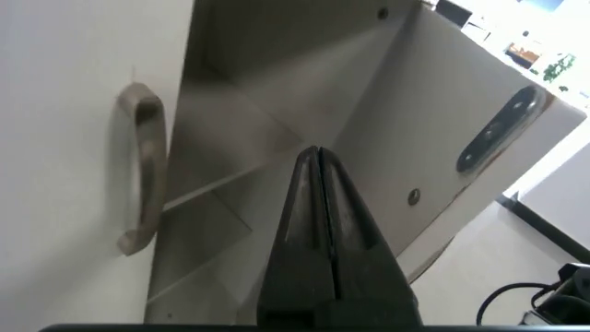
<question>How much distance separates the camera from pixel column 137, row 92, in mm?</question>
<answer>approx. 121mm</answer>
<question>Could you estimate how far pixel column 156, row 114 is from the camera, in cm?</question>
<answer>approx. 12.4cm</answer>
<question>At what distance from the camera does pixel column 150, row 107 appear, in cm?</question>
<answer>approx. 12.1cm</answer>
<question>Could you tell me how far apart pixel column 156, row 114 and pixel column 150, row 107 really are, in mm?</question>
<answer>approx. 4mm</answer>
